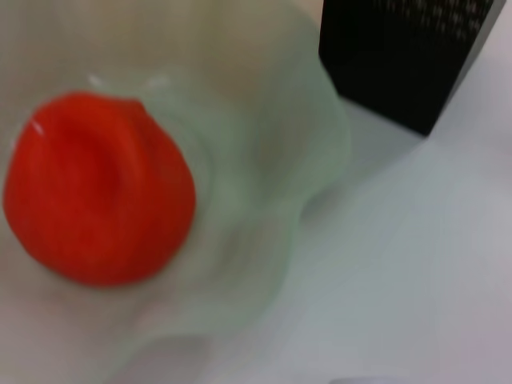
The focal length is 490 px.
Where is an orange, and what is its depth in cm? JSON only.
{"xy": [97, 188], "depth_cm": 21.4}
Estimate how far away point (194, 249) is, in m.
0.249
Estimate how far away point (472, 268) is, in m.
0.239
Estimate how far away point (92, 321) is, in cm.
23.5
